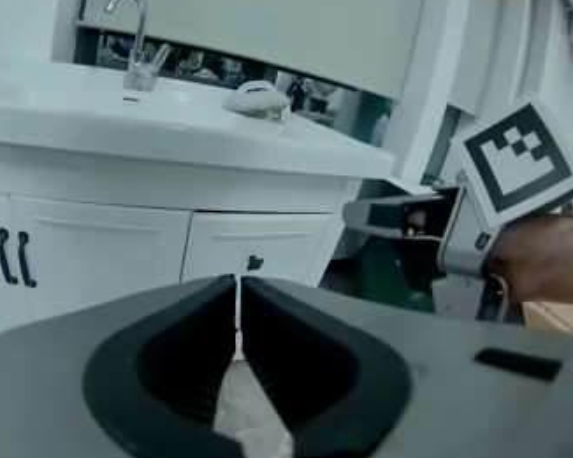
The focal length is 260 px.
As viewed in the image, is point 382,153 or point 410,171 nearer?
point 382,153

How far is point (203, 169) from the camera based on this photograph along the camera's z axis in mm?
392

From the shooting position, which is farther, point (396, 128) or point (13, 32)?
point (396, 128)

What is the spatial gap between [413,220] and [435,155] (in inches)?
90.60

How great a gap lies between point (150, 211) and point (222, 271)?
0.20 metres

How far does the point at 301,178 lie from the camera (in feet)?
1.60

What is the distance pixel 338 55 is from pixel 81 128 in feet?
3.84

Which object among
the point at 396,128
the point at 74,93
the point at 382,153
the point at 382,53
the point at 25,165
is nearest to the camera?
the point at 25,165

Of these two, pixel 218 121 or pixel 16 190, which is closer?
pixel 16 190

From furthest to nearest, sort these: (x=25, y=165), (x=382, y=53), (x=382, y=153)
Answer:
(x=382, y=53)
(x=382, y=153)
(x=25, y=165)

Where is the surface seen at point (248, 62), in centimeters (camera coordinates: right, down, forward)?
(-14.3, -69.6, 95.6)

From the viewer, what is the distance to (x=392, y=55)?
46.50 inches

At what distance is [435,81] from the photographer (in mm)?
1198

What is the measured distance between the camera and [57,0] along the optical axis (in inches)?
14.64

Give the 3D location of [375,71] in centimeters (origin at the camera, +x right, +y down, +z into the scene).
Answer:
(48.9, -77.4, 119.0)

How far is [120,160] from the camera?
32.3 cm

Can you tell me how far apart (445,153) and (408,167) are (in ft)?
3.50

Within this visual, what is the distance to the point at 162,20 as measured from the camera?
26.34 inches

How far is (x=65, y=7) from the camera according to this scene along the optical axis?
429mm

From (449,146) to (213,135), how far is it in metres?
2.43

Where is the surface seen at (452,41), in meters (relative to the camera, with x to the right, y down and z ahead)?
(0.960, -0.929, 1.120)

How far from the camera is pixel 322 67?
1057mm

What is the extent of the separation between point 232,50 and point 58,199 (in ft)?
2.82
